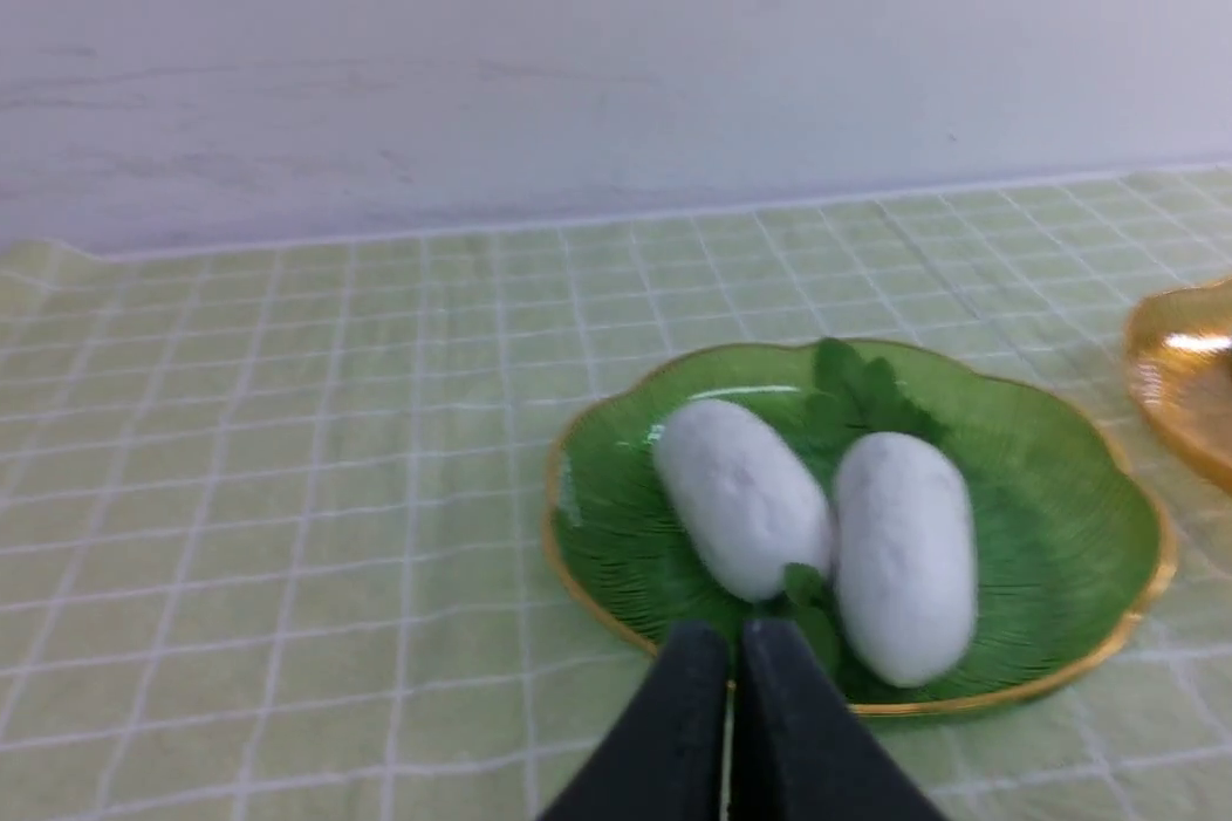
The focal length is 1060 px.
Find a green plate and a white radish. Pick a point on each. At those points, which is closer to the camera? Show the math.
Green plate: at (1070, 525), depth ≈ 45.2 cm
White radish: at (747, 499), depth ≈ 40.5 cm
Depths: 40.5 < 45.2
Closer: white radish
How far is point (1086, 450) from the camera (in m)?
0.458
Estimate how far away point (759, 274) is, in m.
0.682
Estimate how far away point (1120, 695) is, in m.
0.382
